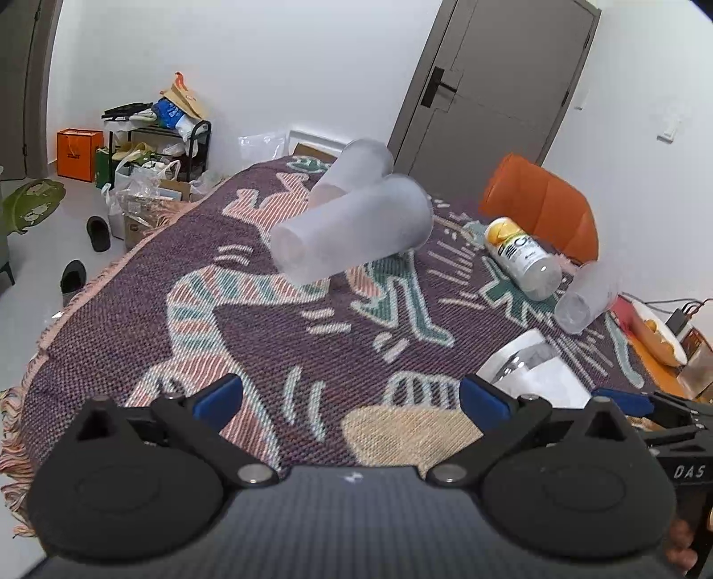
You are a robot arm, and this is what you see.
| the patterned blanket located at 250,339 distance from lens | 217 millimetres |
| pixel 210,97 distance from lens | 1485 millimetres |
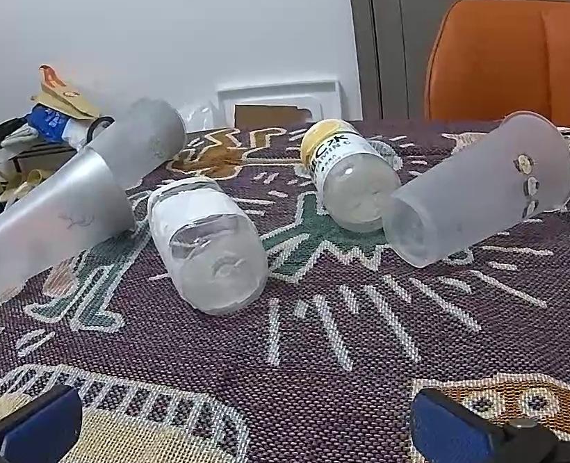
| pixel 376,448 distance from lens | 227 millimetres |
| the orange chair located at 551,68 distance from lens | 805 millimetres |
